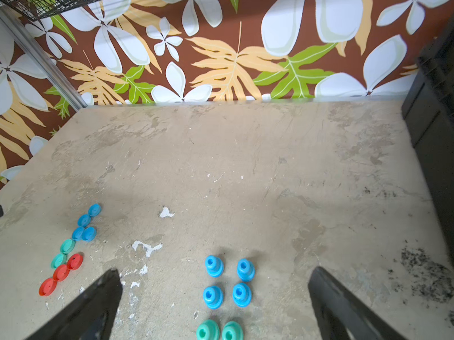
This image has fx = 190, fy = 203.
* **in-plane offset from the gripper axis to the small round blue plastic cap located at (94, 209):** 265 millimetres left, 175 millimetres down.
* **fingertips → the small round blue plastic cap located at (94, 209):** 420 millimetres.
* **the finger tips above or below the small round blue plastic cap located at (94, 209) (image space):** Below.
